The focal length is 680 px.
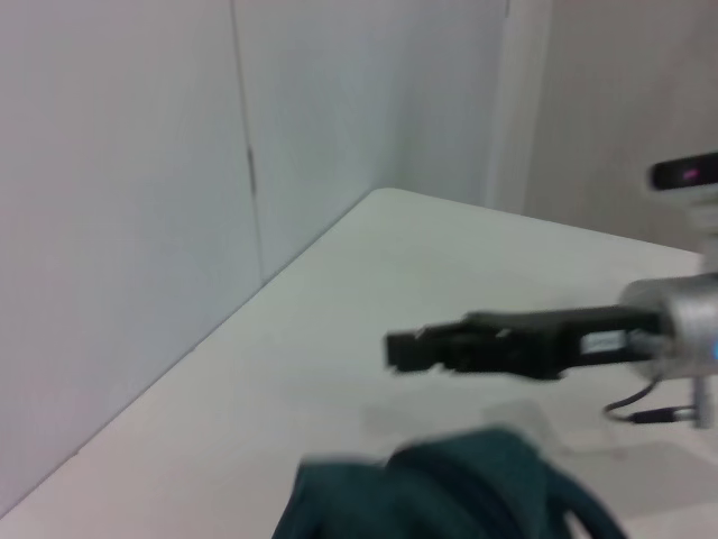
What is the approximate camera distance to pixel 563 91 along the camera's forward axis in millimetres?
1305

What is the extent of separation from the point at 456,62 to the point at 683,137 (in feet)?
1.83

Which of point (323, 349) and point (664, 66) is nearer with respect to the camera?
point (323, 349)

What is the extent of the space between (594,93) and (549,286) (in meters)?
0.75

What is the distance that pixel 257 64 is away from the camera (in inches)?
21.49

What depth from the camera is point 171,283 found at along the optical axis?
53.1 cm

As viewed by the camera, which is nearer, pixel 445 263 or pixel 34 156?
pixel 34 156

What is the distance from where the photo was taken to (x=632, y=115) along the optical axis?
1.27 meters

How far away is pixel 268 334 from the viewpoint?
1.987ft

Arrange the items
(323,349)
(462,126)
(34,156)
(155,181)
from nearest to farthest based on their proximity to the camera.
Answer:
(34,156) → (155,181) → (323,349) → (462,126)

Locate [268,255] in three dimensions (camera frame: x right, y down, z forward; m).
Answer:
(-0.079, -0.016, 0.649)

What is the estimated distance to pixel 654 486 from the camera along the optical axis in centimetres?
46.8

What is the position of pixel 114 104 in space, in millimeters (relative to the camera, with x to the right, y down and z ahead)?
(-147, -105, 429)

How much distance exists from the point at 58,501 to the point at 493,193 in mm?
987

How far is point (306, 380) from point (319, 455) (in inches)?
3.13

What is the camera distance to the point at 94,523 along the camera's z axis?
442mm

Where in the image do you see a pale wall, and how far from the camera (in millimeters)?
[135, 225], 476 millimeters

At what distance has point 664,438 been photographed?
505 millimetres
